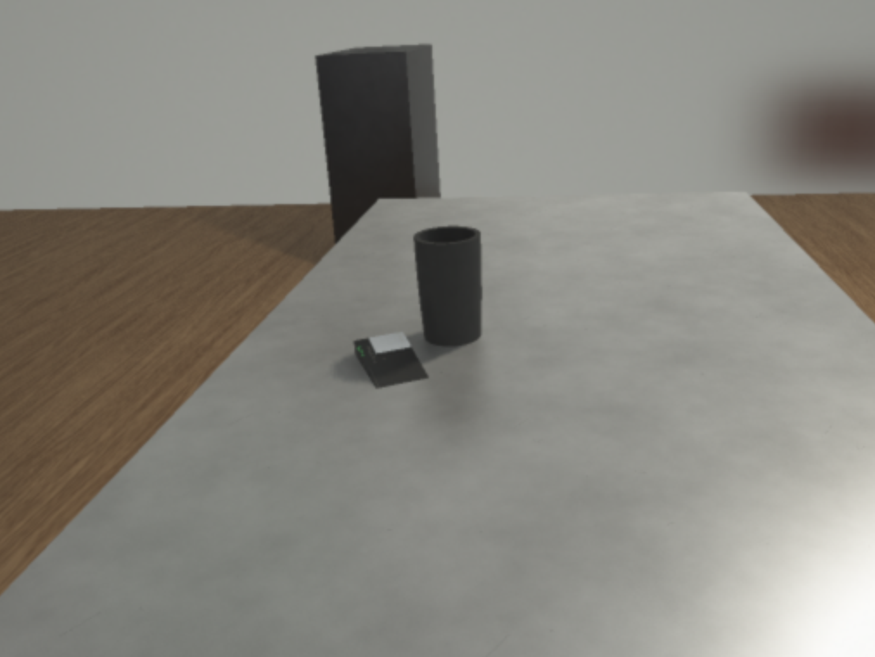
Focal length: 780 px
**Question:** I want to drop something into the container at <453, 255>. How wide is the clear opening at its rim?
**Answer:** around 4 cm

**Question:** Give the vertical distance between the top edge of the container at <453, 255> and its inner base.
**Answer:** around 8 cm

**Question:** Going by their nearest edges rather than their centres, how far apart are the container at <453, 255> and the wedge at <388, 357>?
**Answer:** around 2 cm

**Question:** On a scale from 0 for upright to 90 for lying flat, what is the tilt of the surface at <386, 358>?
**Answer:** around 80 deg

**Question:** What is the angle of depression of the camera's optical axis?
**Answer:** around 22 deg

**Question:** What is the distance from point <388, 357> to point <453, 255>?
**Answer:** around 9 cm

